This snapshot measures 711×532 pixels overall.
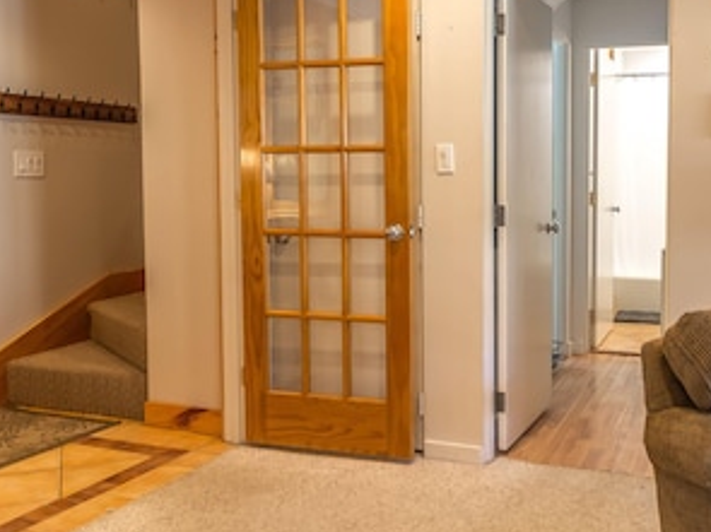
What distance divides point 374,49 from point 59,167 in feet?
6.95

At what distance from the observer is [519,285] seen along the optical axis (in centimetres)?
336

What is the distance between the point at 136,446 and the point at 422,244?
5.01 ft

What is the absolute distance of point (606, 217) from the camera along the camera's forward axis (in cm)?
568

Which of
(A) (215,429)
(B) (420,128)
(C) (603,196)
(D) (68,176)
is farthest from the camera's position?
(C) (603,196)

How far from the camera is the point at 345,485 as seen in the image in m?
3.08

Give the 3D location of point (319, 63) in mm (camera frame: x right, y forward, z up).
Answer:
(-137, 3230, 825)

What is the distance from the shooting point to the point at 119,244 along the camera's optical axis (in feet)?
16.0

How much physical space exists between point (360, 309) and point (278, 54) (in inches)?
44.2

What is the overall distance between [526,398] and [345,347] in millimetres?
855

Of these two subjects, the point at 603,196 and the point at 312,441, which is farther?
the point at 603,196

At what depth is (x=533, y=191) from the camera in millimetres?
3517

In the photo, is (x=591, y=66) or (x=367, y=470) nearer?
(x=367, y=470)

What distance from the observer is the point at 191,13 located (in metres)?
3.56

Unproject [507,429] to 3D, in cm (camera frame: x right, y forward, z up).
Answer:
(64, 330, -68)

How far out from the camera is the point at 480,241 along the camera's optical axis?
310cm

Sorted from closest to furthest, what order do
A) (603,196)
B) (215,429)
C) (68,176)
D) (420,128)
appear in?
(420,128) < (215,429) < (68,176) < (603,196)

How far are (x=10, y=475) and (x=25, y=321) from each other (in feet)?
3.88

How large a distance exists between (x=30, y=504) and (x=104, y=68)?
2.55 metres

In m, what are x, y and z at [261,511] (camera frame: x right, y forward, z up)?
(-0.30, 2.89, -0.84)

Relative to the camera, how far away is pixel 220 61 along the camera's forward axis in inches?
134

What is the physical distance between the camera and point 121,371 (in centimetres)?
404
